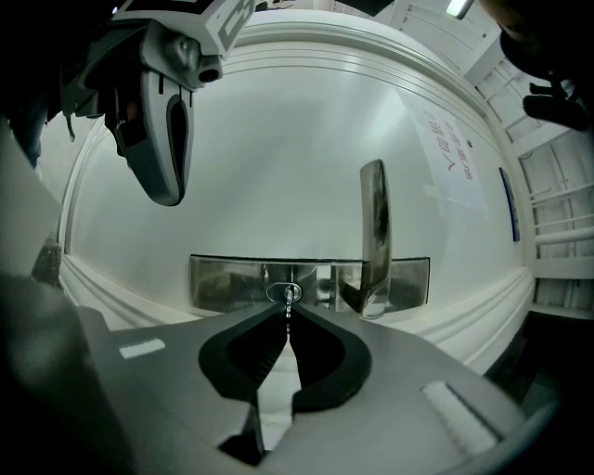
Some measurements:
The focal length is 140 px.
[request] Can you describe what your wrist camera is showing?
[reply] I'm facing a pale door fitted with a shiny metal plate, a lever handle and a keyhole, and my gripper is holding a key at the lock. Another gripper hangs at the upper left, and a white paper with reddish writing is stuck on the door.
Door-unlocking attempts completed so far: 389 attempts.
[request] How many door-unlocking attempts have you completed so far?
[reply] 389 attempts
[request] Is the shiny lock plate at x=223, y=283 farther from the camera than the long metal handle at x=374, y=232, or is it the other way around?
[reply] The shiny lock plate.
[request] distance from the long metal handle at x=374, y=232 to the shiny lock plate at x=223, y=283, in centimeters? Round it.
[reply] 17 centimetres.
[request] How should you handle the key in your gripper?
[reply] Hold it firmly, keep it aligned, and turn it gently
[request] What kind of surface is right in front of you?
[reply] A pale, smooth door
